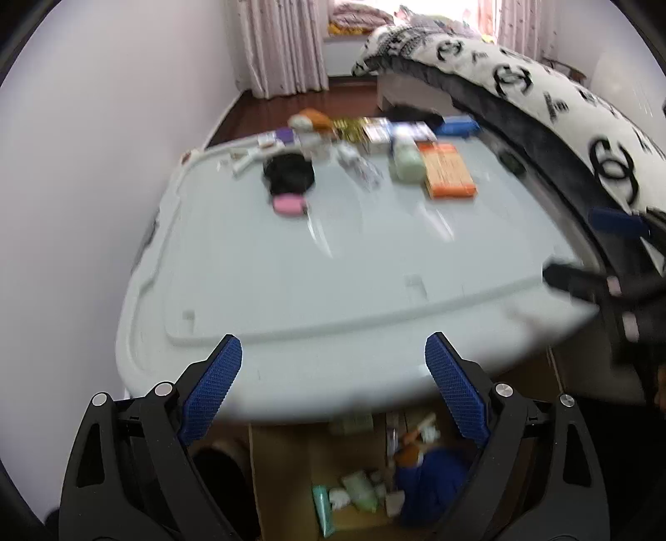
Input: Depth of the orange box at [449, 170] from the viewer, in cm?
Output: Around 31.4 cm.
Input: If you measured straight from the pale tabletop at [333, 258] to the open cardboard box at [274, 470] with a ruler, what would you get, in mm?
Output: It's about 268 mm.
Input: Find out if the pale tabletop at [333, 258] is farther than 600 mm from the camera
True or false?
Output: false
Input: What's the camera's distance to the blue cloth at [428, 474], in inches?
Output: 13.4 in from the camera.
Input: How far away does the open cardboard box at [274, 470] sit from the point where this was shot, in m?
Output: About 0.235 m.
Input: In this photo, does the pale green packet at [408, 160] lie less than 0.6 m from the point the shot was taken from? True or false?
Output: true
